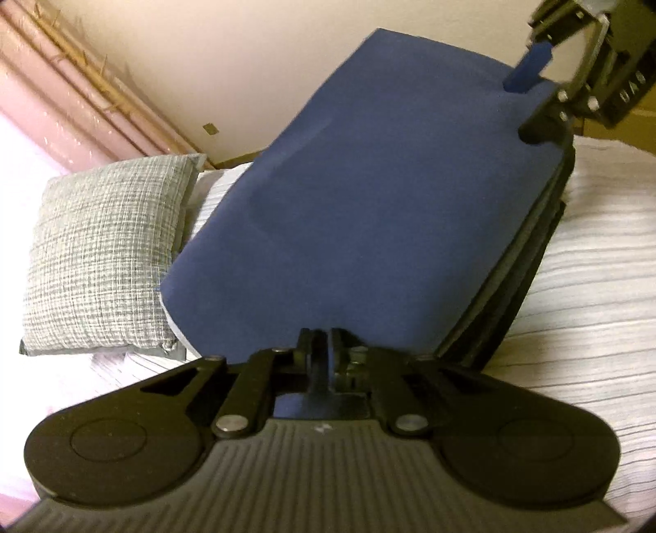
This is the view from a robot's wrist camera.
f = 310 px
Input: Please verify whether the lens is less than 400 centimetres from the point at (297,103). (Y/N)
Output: Y
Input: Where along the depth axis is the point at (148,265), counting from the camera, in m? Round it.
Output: ~0.42 metres
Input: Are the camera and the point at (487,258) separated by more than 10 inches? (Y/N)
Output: N
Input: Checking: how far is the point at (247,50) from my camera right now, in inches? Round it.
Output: ~51 inches
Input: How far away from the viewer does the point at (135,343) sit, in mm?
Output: ~394 millimetres
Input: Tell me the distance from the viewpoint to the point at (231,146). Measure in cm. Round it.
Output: ~213 centimetres
